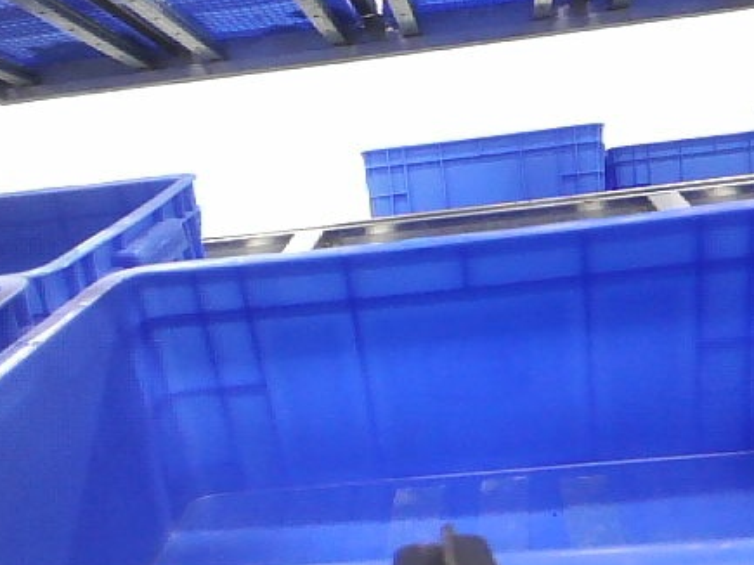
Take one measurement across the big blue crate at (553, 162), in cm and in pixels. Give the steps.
Real size ≈ 42.7 cm
Edge pixels: (368, 185), (604, 156)
Size in the image = √((604 − 368)² + (185 − 156)²) = 238 px
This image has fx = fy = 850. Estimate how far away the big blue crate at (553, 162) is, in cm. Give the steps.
Distance = focal length × real size / size in the image = 850 × 42.7 / 238 = 152.5 cm
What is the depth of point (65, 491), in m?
0.42
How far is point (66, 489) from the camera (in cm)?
42.6
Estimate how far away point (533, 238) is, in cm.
49.2
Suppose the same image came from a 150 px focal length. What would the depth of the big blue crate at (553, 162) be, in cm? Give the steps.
Distance = focal length × real size / size in the image = 150 × 42.7 / 238 = 26.9 cm
